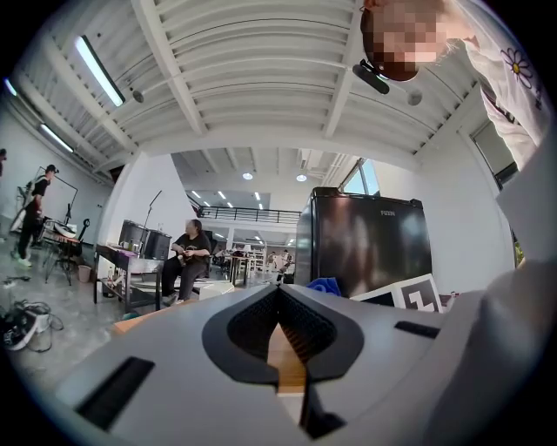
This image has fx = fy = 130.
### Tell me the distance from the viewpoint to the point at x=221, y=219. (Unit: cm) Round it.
583 cm

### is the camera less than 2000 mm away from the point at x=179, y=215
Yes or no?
no

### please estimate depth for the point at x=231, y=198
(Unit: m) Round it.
5.93 m

